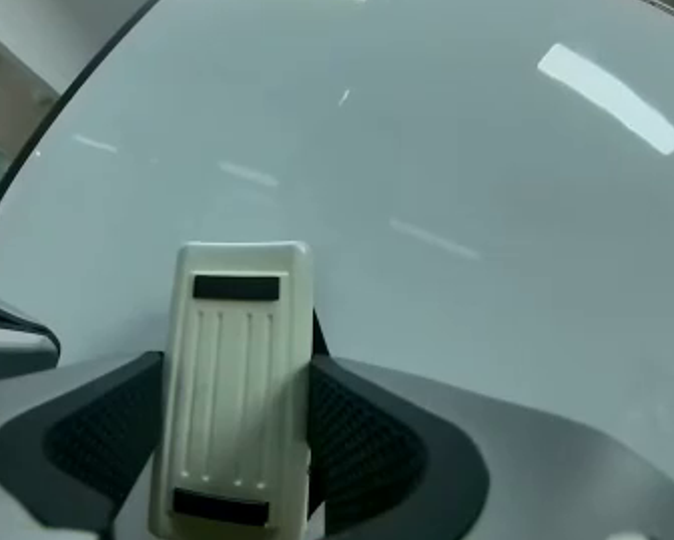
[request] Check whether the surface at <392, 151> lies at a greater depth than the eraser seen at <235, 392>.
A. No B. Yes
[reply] B. Yes
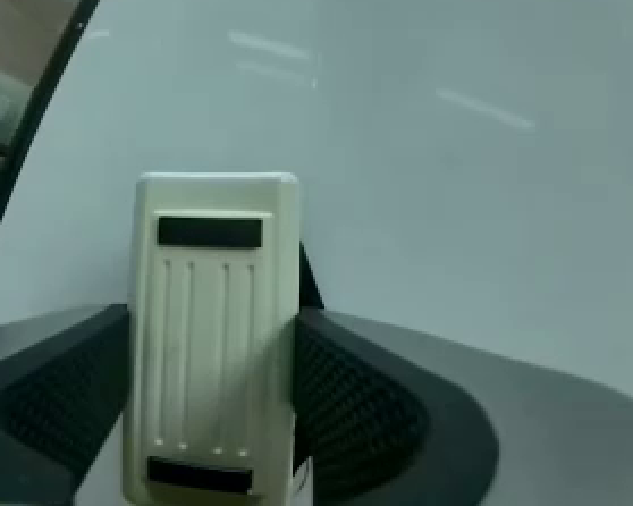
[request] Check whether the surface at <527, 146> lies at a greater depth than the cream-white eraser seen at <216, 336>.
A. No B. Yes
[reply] B. Yes
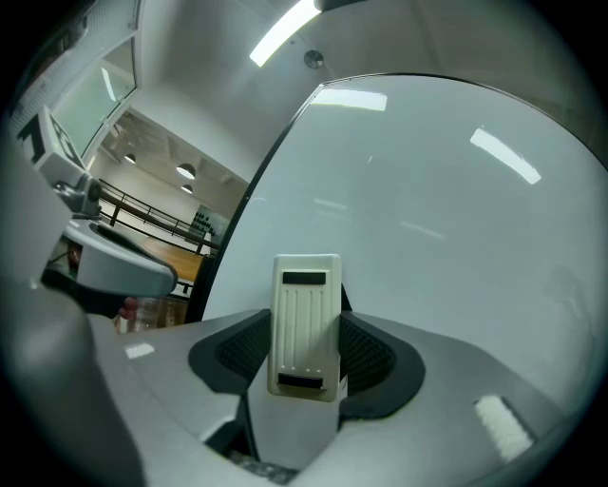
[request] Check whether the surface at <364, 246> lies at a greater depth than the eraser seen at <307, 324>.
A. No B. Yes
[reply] B. Yes
